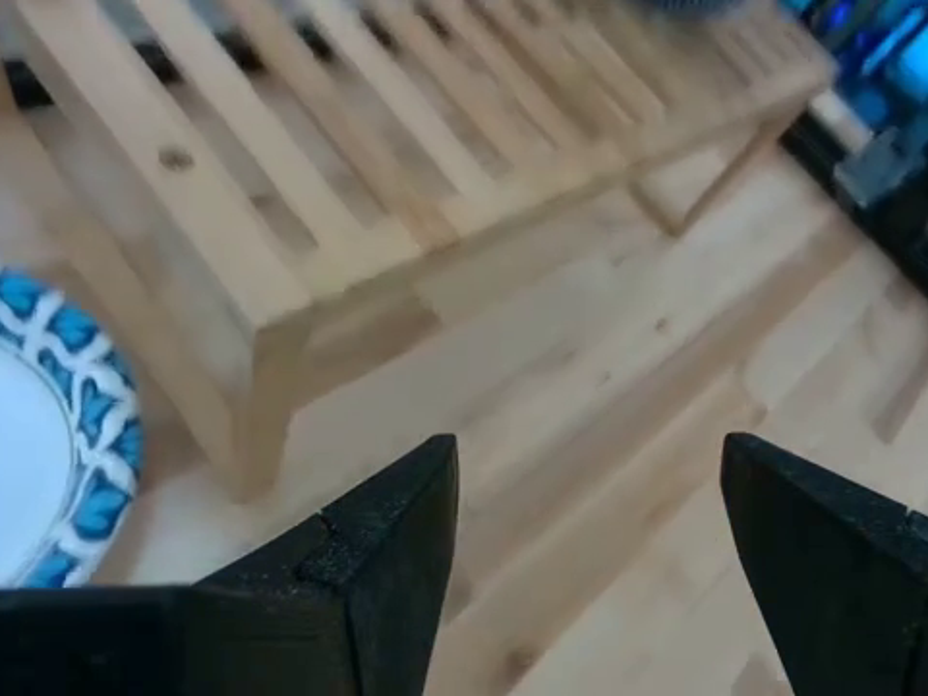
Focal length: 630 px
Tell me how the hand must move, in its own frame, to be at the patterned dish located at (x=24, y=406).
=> left 233 mm, down 58 mm, forward 148 mm
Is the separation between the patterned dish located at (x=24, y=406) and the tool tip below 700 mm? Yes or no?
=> yes
